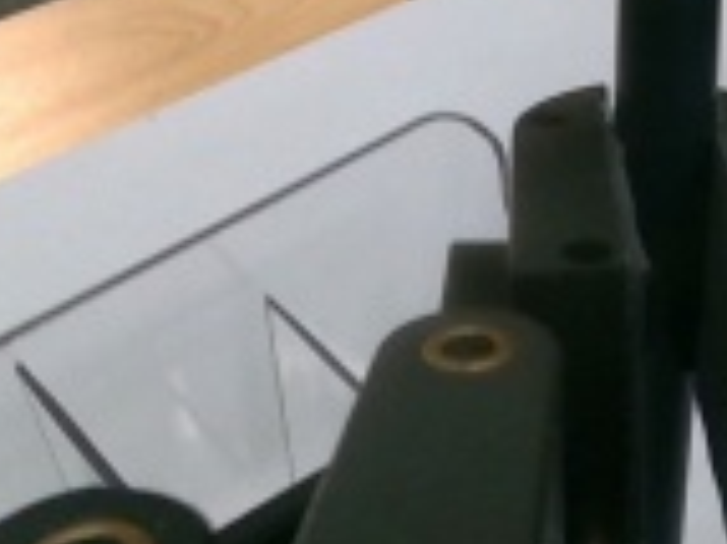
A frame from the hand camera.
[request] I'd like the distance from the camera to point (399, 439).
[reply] Somewhere near 7.1 centimeters.
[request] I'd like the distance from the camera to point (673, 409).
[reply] Somewhere near 10.6 centimeters.
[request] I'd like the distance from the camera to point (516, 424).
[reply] Somewhere near 7.1 centimeters.
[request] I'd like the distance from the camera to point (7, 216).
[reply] Somewhere near 33.6 centimeters.
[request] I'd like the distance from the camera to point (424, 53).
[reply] Somewhere near 38.5 centimeters.
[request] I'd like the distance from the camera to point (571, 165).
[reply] Somewhere near 9.9 centimeters.
